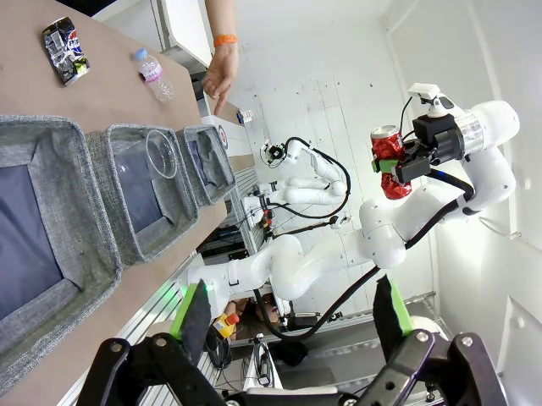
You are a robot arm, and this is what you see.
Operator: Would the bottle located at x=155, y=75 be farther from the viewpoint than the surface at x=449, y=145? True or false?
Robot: True
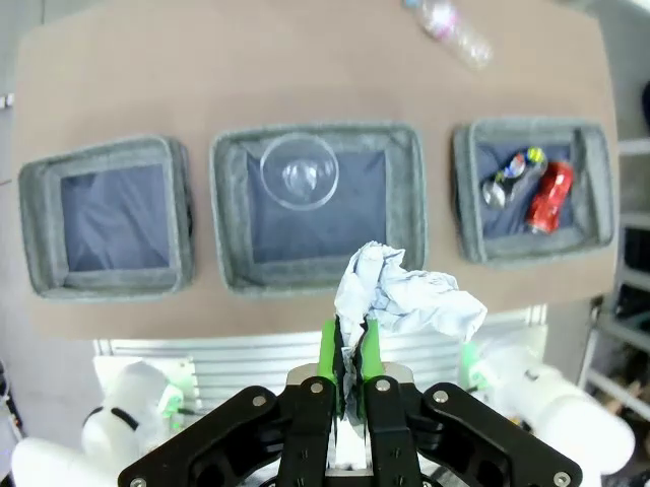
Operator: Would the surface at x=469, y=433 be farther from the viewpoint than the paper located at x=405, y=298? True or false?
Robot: False
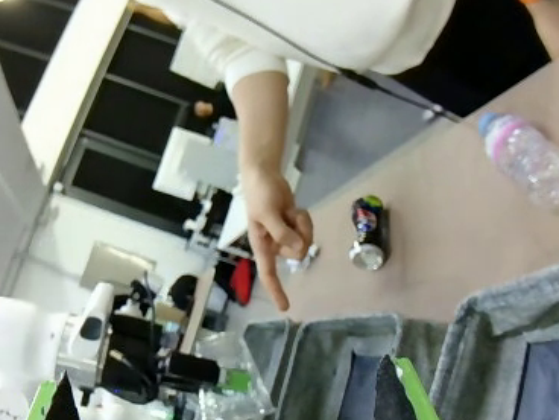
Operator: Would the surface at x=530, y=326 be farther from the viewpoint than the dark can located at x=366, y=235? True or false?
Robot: False
